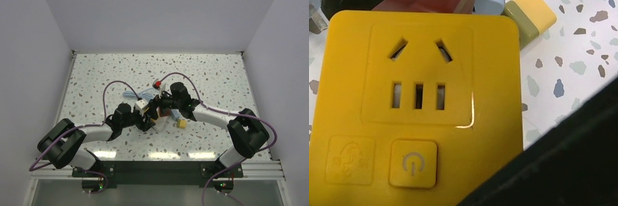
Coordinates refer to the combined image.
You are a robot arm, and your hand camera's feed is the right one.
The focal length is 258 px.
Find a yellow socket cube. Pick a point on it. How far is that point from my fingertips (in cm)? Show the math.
Where the fingertips would meet: at (425, 141), depth ≈ 14.8 cm
Yellow socket cube: at (416, 110), depth ≈ 7.0 cm
Forward = object depth - fingertip depth = 7.0 - 14.8 = -7.8 cm
Right of the fingertips ≈ 0.2 cm
Down from the fingertips ≈ -2.1 cm
Straight-line distance = sqrt(forward^2 + right^2 + down^2) = sqrt((-7.8)^2 + 0.2^2 + (-2.1)^2) = 8.1 cm
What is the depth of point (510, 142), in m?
0.07
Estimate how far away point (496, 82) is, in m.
0.07
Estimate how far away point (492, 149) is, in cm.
6.8
